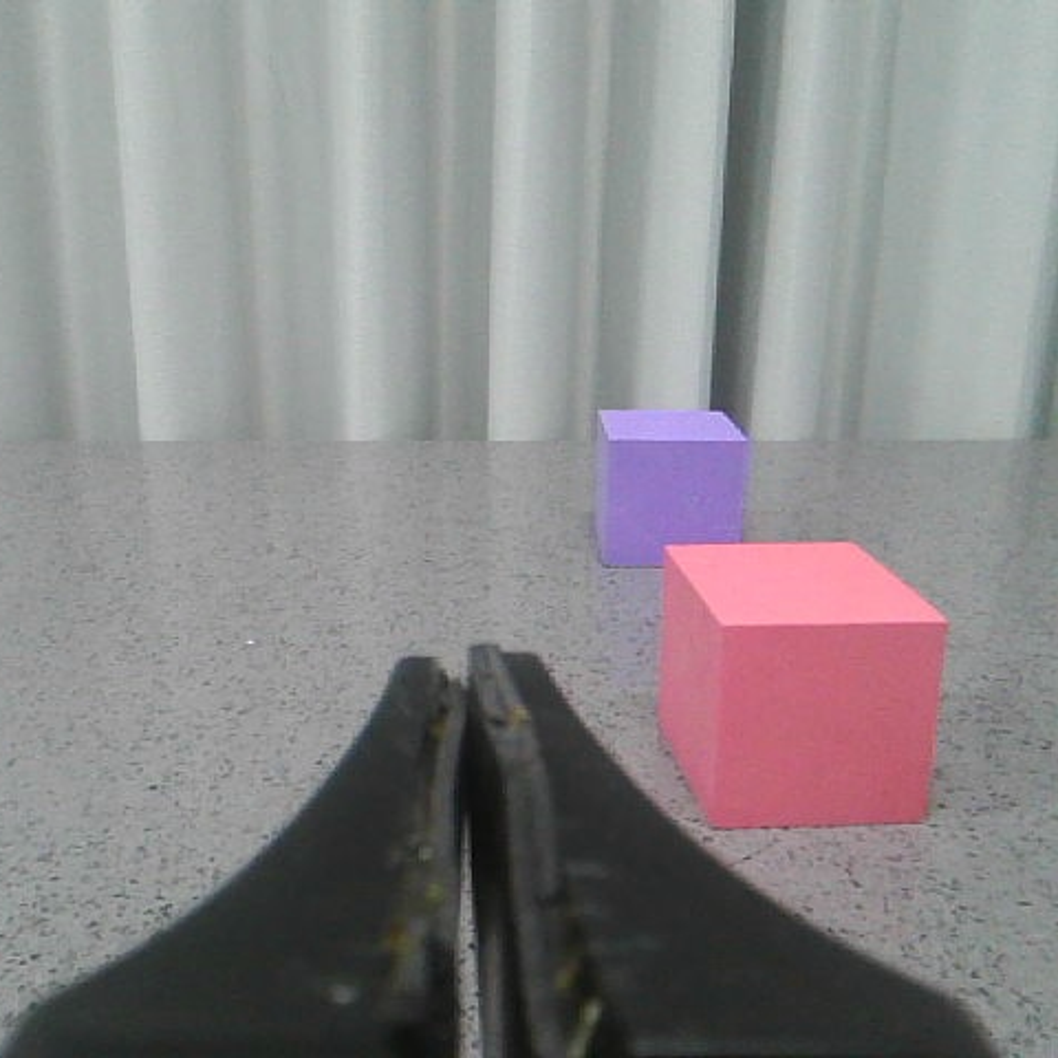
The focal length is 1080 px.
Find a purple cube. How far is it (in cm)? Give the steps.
Position in the image: (671, 486)
Opposite edges: (598, 489), (746, 489)
Size in the image = 746 - 598 = 148 px
True size: about 6.5 cm
Depth = focal length * true size / size in the image = 1080 * 6.5 / 148 = 47.4 cm
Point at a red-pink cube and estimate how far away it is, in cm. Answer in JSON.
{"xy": [801, 682], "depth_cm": 28.8}
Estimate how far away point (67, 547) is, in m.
0.52
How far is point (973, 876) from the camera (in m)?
0.28
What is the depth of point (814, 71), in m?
0.66
